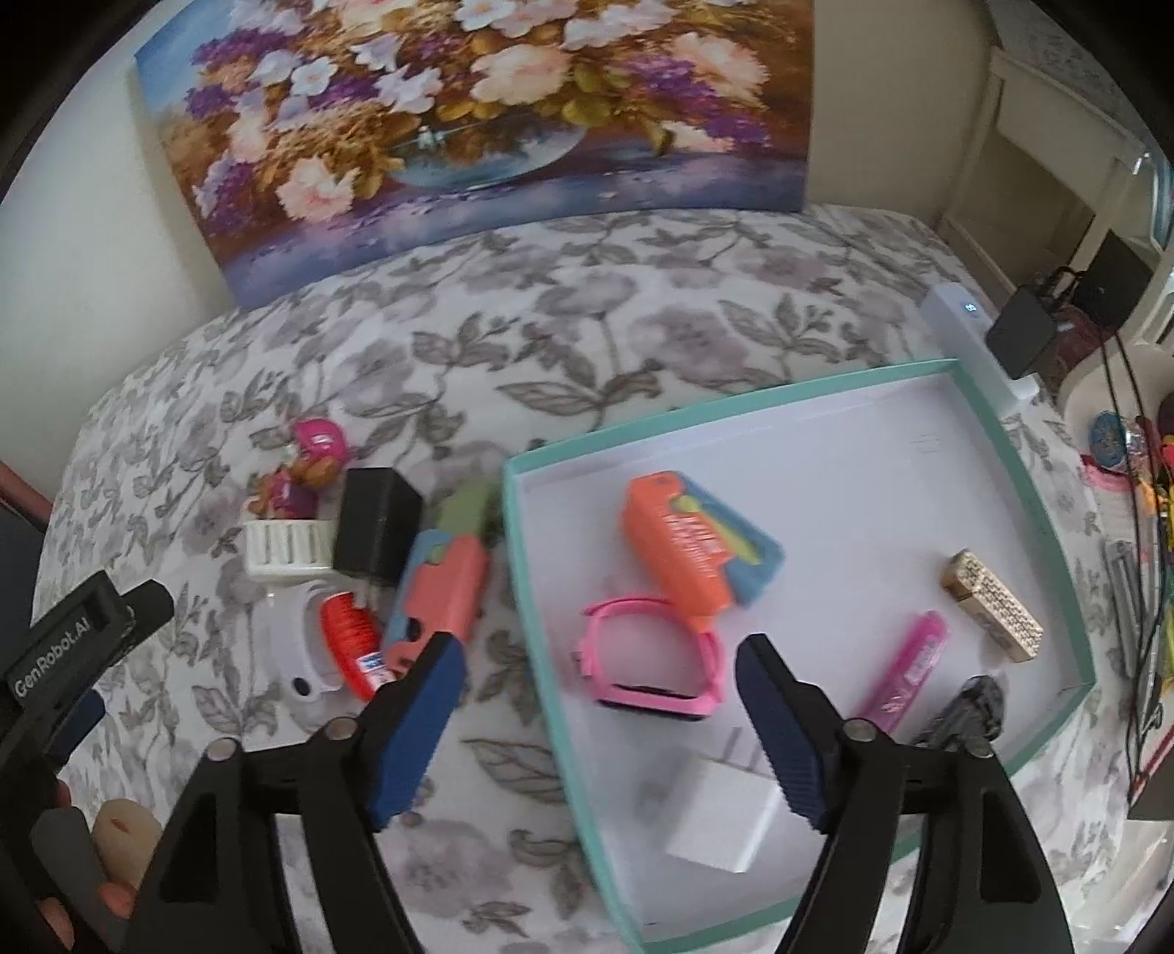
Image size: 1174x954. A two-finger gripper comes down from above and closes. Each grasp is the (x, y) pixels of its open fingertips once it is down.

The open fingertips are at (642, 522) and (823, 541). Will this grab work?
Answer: No

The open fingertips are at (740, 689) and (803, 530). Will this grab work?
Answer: No

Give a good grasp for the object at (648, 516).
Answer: [[641, 640], [745, 506]]

